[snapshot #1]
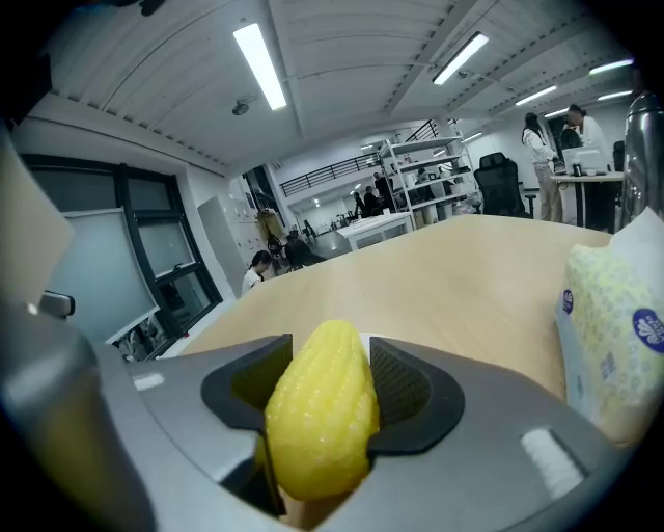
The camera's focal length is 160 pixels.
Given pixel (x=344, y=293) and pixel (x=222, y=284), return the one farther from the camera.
pixel (x=222, y=284)
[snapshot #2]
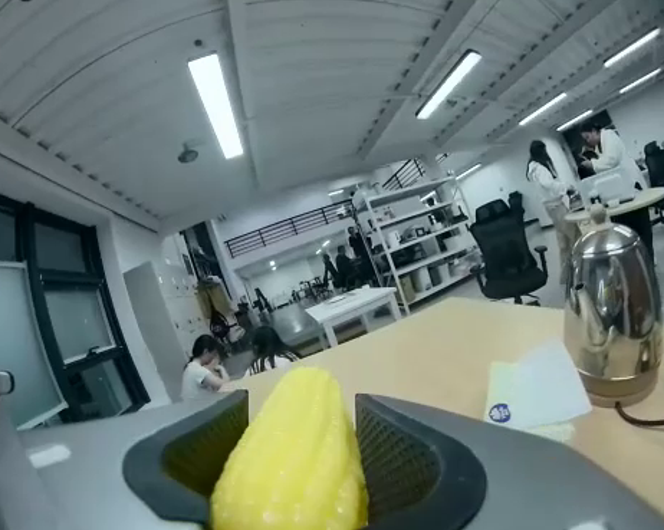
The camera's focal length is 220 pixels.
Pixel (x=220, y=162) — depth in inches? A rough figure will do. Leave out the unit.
98
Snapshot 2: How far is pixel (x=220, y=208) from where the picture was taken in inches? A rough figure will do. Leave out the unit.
126
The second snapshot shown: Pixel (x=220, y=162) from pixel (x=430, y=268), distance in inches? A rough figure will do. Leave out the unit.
136
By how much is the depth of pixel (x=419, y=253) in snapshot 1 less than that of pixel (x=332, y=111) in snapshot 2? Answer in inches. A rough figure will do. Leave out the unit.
82
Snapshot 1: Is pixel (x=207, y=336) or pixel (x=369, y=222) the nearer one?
pixel (x=207, y=336)
